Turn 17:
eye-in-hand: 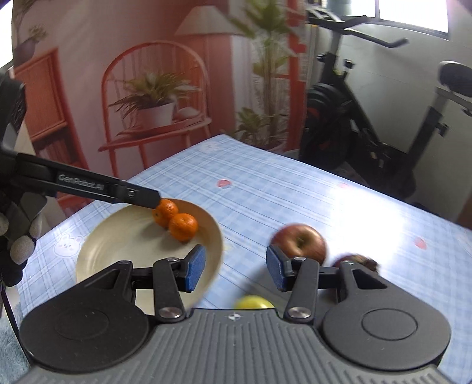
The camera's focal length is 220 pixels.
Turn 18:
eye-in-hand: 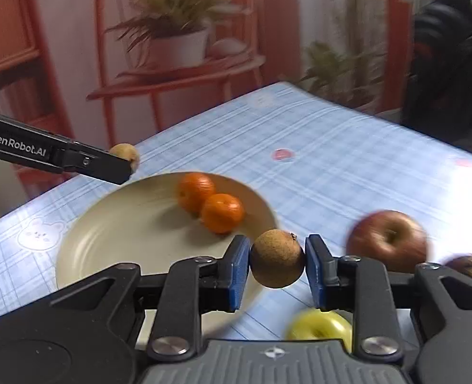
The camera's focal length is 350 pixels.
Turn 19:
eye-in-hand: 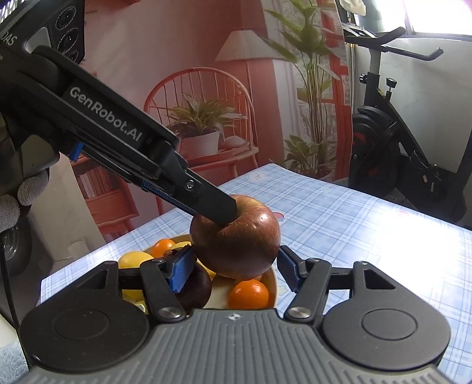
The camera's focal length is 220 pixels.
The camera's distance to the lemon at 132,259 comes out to 225 mm.
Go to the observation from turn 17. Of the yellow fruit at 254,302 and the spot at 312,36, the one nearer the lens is the yellow fruit at 254,302.
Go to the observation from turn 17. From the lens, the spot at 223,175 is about 420 mm away.
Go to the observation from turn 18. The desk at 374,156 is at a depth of 402 mm.
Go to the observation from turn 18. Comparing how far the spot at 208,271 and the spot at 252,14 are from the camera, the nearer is the spot at 208,271.
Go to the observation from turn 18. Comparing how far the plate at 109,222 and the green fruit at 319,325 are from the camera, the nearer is the green fruit.
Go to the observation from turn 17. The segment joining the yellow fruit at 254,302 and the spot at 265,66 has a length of 944 mm.
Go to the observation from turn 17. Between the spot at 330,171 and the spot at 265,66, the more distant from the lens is the spot at 330,171.
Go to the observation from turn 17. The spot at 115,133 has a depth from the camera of 723 mm.
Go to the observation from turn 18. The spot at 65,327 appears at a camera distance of 62 mm.
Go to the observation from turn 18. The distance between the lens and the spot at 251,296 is 249 mm.
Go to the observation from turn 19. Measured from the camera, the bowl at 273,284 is 205 mm away.
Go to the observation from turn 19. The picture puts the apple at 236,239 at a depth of 122 mm.
